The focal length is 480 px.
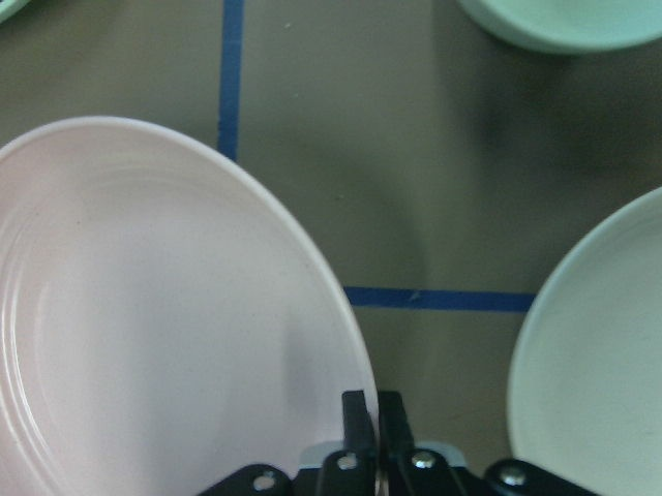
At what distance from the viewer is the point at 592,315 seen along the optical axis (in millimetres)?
237

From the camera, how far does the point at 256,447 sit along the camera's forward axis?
0.191m

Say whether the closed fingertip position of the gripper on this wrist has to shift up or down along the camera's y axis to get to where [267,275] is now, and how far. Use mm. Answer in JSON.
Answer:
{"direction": "up", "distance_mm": 48}

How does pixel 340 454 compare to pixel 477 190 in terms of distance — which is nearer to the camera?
pixel 340 454

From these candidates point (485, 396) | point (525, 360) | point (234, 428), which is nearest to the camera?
point (234, 428)

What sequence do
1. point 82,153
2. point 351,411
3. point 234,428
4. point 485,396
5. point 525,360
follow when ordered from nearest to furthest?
point 351,411 < point 82,153 < point 234,428 < point 525,360 < point 485,396

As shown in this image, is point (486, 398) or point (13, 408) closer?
point (13, 408)

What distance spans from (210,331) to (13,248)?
89 mm

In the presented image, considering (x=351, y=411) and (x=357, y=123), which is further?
(x=357, y=123)

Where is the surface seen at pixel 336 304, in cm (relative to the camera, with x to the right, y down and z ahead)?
(0.1, 1.8, 16.1)

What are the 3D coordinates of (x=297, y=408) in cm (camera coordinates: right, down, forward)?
(-1.4, 6.0, 18.2)

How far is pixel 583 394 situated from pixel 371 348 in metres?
0.109

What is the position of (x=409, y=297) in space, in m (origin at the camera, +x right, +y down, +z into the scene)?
(0.038, 0.024, 0.244)

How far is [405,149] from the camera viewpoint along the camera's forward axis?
0.776ft

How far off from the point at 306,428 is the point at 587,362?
0.150 meters

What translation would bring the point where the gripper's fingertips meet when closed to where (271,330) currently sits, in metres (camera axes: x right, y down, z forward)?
(-0.036, -0.027, 0.022)

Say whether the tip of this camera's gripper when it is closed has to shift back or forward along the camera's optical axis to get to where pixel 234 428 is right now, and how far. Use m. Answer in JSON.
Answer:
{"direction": "forward", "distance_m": 0.034}

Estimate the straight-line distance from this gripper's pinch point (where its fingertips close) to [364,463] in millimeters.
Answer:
48

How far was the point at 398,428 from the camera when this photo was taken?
13.2 cm

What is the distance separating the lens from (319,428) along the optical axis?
17.8cm

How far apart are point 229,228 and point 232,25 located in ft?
0.371

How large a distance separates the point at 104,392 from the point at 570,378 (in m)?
0.220

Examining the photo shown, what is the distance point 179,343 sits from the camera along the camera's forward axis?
19.7 cm

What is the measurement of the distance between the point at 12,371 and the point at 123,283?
0.220 feet

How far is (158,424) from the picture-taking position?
20.3 centimetres

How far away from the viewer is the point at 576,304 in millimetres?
233

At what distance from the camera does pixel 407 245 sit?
9.51 inches
